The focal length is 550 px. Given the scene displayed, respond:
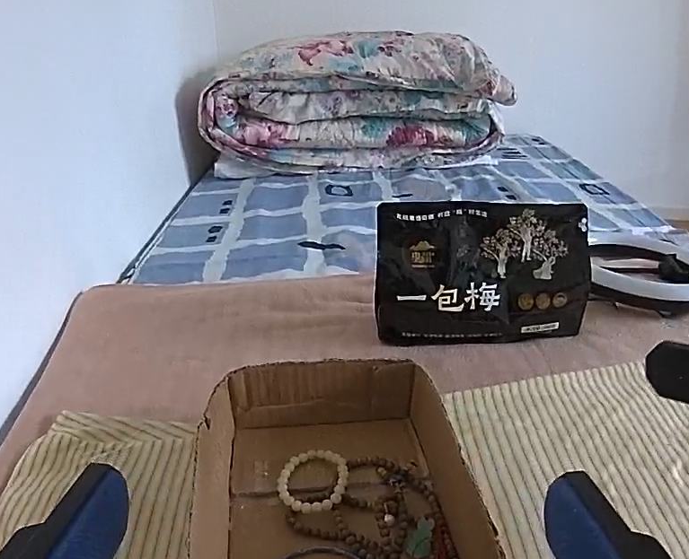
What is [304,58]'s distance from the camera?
117.7cm

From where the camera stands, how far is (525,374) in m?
0.531

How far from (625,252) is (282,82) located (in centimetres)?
80.1

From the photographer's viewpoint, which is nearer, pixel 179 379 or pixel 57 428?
pixel 57 428

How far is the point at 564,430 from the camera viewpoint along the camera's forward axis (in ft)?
1.468

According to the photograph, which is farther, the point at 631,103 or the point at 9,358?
the point at 631,103

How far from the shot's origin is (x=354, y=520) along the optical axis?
368 millimetres

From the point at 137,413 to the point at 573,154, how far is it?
1727 millimetres

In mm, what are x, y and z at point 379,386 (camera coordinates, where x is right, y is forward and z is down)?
(29, 455, 88)

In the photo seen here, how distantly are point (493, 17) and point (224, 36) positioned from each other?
0.843m

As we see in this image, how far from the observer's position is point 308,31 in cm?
159.3

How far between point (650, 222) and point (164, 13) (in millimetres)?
1094

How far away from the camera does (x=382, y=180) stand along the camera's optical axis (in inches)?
47.79

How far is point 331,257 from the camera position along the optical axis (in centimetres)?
82.4

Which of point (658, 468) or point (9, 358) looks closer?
point (658, 468)

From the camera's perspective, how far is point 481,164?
4.342 feet

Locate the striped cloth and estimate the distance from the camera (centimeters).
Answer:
(598, 437), 43.4 centimeters

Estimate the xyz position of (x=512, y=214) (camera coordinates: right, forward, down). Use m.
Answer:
(0.175, 0.561, -0.069)
